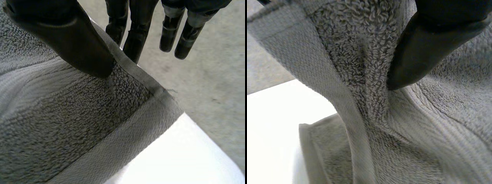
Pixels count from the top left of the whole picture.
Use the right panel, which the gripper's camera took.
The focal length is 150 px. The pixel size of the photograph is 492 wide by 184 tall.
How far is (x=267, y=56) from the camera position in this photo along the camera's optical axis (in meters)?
0.508

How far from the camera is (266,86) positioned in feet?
1.751

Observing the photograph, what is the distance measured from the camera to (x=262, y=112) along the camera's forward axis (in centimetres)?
35.5

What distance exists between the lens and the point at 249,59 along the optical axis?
48.9 cm

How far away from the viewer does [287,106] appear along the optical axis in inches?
13.99

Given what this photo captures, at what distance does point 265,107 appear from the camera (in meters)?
0.377

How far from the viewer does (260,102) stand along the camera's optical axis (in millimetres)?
417

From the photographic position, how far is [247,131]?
0.288 meters

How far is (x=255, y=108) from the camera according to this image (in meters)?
0.384

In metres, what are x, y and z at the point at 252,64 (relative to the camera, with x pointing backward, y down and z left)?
(-0.497, -0.095, 0.390)
